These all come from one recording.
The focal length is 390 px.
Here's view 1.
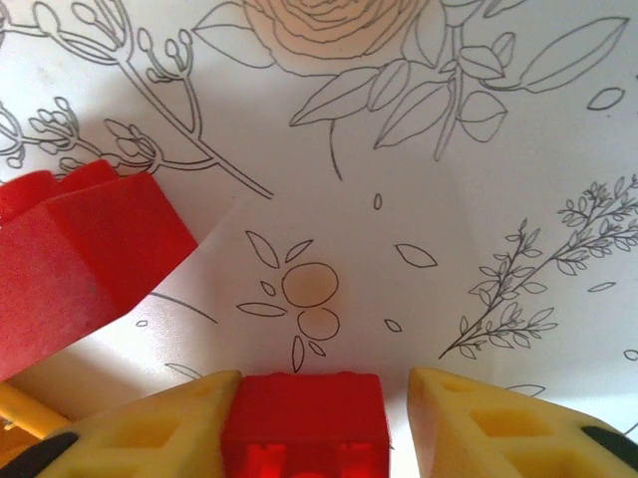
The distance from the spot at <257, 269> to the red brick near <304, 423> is 0.033 m.
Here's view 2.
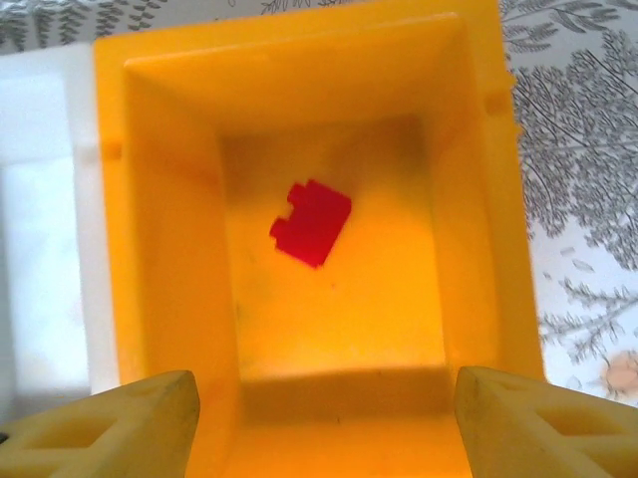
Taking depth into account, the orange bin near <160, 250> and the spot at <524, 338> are 0.113 m apart.
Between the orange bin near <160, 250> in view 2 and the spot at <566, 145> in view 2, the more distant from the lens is the spot at <566, 145> in view 2.
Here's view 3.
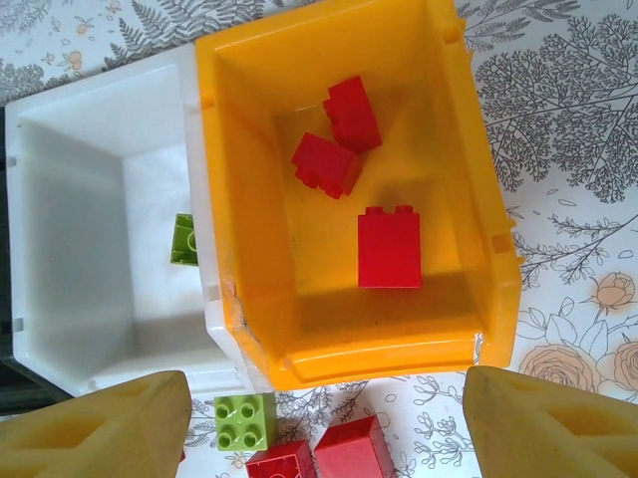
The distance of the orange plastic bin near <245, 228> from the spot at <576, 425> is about 0.148 m.
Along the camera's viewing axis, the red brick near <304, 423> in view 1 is 0.077 m out.
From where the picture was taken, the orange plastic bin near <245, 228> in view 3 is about 0.186 m away.
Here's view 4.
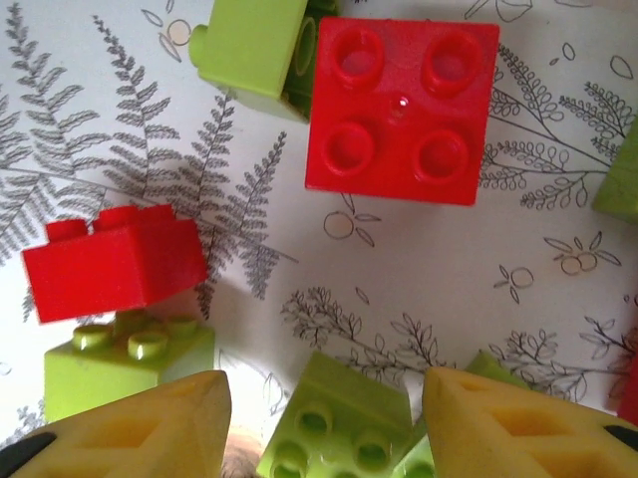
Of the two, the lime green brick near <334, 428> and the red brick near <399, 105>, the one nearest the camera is the red brick.
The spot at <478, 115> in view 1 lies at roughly 0.076 m from the camera.
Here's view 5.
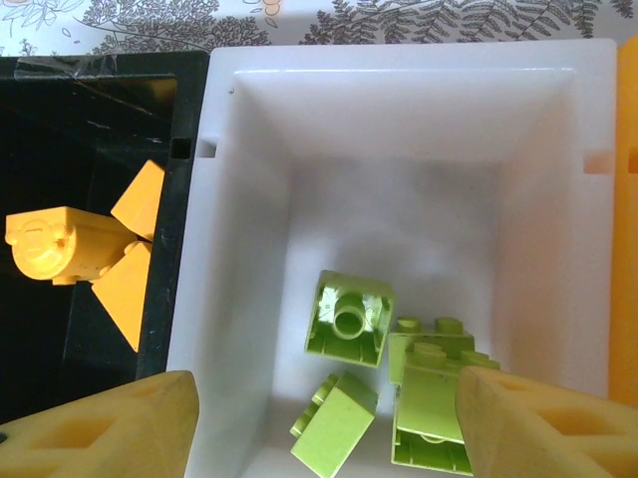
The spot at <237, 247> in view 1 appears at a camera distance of 0.086 m.
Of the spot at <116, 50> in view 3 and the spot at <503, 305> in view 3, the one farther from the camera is the spot at <116, 50> in view 3.
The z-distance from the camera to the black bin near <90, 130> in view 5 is 0.188 m.
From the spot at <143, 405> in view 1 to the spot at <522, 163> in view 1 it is 0.088 m.
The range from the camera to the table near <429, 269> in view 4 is 0.109 m.
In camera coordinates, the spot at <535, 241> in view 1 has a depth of 0.083 m.
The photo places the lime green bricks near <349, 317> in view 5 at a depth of 0.152 m.
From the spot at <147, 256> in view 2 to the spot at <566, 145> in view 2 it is 0.184 m.
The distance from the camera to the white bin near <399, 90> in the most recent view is 0.122 m.
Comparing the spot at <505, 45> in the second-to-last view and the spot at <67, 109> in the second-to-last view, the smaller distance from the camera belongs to the spot at <505, 45> in the second-to-last view.
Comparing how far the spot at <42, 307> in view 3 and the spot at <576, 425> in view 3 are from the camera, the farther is the spot at <42, 307> in view 3.
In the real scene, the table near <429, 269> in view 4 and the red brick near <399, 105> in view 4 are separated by 0.054 m, point to point.
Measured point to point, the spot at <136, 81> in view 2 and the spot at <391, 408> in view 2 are 0.168 m apart.
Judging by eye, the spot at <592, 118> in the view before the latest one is 0.098 m from the camera.
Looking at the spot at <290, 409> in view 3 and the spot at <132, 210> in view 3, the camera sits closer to the spot at <290, 409> in view 3.
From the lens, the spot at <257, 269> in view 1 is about 0.087 m away.
